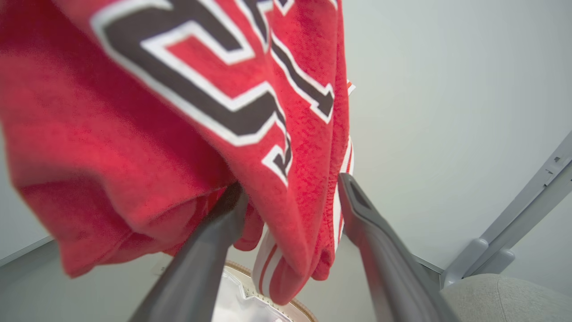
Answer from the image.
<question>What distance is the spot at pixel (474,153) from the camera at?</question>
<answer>52.3 centimeters</answer>
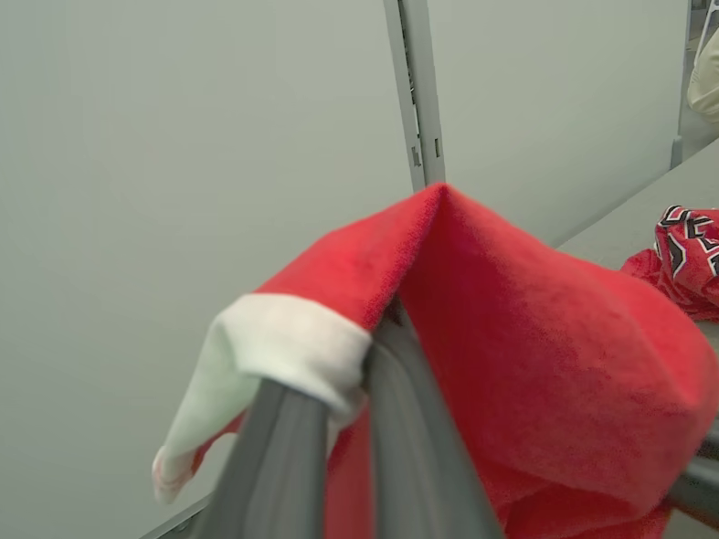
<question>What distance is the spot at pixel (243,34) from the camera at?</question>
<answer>54.1 centimeters</answer>
